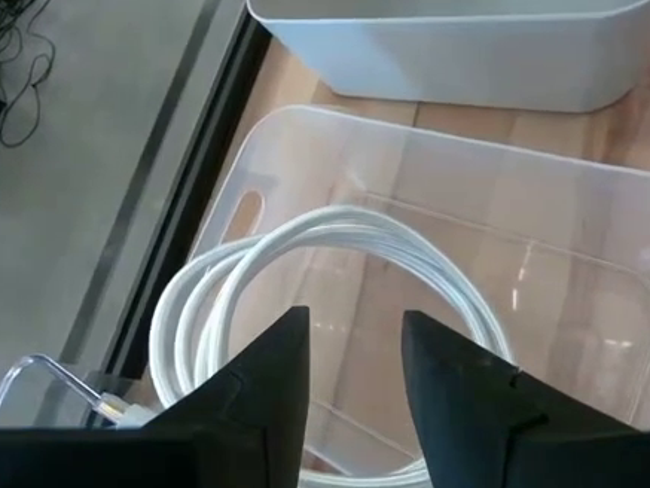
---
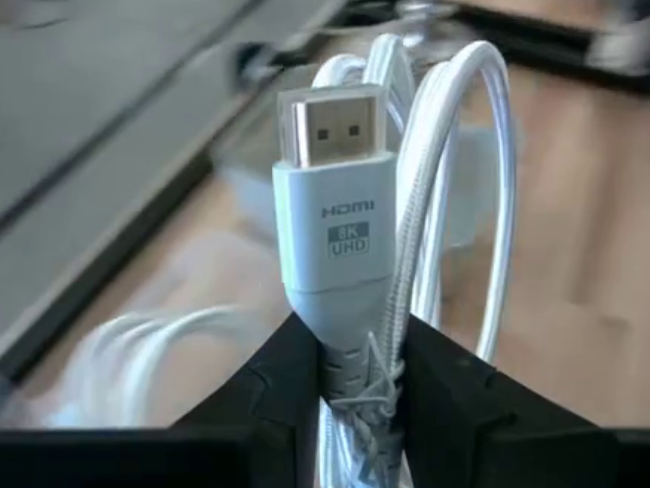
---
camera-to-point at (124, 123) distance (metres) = 1.856
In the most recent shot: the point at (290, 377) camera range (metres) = 0.073
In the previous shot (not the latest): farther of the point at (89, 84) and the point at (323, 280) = point at (89, 84)
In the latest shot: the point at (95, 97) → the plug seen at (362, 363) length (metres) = 2.187
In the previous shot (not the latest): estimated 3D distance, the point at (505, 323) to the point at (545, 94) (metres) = 0.114
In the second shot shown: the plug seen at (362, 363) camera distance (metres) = 0.090
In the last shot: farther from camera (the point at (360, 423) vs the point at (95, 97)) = point at (95, 97)
